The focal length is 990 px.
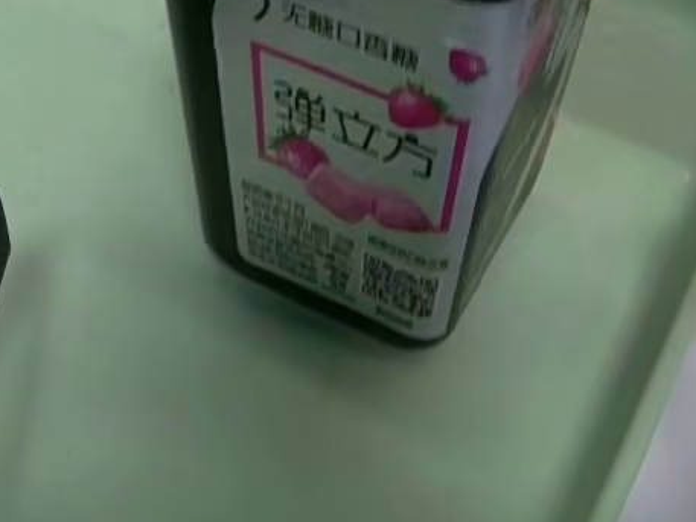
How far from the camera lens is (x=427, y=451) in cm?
14.1

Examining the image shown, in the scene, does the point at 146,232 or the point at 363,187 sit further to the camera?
the point at 146,232

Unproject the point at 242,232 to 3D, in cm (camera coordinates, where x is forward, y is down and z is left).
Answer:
(13.8, -0.4, 1.5)

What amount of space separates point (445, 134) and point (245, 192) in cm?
3.6

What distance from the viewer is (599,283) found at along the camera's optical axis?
15.8cm

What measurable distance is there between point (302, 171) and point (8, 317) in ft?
0.193

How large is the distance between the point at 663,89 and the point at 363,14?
102mm

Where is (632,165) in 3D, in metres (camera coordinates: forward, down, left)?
(0.170, -0.016, -0.048)

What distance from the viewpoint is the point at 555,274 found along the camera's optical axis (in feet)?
0.519

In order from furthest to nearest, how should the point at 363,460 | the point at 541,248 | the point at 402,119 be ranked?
the point at 541,248
the point at 363,460
the point at 402,119

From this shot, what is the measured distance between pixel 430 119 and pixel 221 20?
0.081 feet

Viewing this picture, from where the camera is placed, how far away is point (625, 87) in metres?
0.179

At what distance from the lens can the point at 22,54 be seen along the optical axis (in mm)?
179

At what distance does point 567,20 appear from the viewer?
0.367 ft

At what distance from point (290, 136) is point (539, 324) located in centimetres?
5.8

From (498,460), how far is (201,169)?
0.191ft

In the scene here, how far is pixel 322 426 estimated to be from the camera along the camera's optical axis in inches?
5.61

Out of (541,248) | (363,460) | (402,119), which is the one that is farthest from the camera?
(541,248)

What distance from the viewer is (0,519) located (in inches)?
5.23

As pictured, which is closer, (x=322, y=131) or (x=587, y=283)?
(x=322, y=131)

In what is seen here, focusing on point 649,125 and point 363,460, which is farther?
point 649,125

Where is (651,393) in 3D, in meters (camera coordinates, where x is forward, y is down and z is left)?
(0.140, 0.018, -0.042)

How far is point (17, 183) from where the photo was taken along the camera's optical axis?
163 mm
